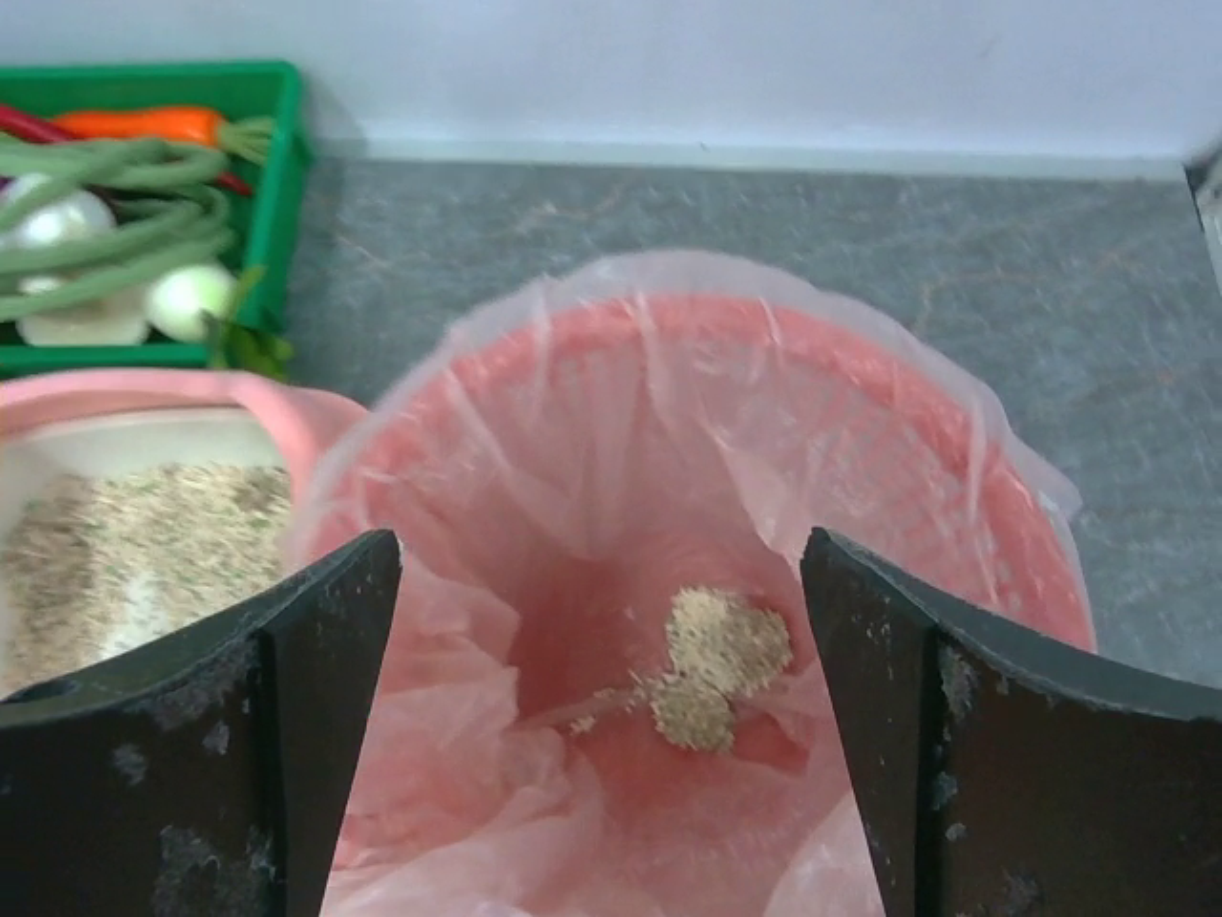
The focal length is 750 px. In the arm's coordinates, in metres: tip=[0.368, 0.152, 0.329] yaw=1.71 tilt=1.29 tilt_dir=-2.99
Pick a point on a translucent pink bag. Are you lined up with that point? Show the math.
Translucent pink bag: at (638, 428)
Where the gripper would land, going straight down: (623, 699)
Offset right in the image ≈ 0.012 m
Offset up in the image ≈ 0.093 m
Image right, in the arm's axes = (cos(yaw), sin(yaw)) = (cos(1.71), sin(1.71)) = (-0.139, 0.990)
Image up, in the arm's axes = (-sin(yaw), cos(yaw)) = (-0.990, -0.139)
Move = offset right × image right + offset up × image up = 0.012 × (-0.139, 0.990) + 0.093 × (-0.990, -0.139) = (-0.094, -0.001) m
New position = tip + move = (0.368, 0.152) + (-0.094, -0.001) = (0.274, 0.151) m
Distance to move = √((-0.094)² + (-0.001)²) = 0.094 m
Lined up (within 0.02 m)? 0.094 ≥ 0.02, so no
